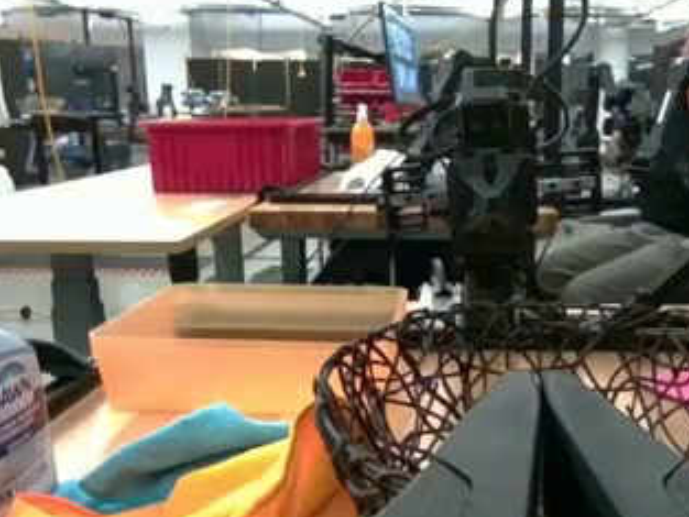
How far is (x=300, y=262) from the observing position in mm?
2101

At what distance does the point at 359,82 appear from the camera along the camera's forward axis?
3.510 m

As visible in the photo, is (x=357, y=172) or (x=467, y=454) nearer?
(x=467, y=454)

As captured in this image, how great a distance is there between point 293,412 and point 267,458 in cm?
19.2

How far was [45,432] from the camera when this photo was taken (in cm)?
46.6

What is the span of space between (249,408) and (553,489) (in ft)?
1.910

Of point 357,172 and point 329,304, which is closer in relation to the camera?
point 329,304

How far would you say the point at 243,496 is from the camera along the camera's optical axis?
0.416 m

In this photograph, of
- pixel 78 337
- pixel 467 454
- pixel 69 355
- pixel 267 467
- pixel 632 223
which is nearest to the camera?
pixel 467 454

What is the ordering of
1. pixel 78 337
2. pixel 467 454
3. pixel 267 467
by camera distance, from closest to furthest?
pixel 467 454 < pixel 267 467 < pixel 78 337

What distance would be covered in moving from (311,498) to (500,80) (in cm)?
37.5

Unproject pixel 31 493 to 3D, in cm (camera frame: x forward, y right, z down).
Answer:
(44.7, -17.8, 13.7)

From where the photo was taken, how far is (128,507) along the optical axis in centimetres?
44.3

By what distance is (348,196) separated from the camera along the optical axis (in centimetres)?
194.2

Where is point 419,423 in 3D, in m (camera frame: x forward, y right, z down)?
(0.560, 0.060, 0.131)

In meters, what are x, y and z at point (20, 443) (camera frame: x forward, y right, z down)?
(0.443, -0.181, 0.106)

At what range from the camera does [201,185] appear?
7.262 ft

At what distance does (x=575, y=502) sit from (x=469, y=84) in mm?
568

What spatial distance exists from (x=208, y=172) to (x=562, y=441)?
2.177 m

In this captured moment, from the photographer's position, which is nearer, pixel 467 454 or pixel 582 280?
pixel 467 454

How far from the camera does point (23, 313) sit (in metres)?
3.702

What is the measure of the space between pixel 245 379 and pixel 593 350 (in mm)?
348

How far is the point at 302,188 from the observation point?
219.7cm
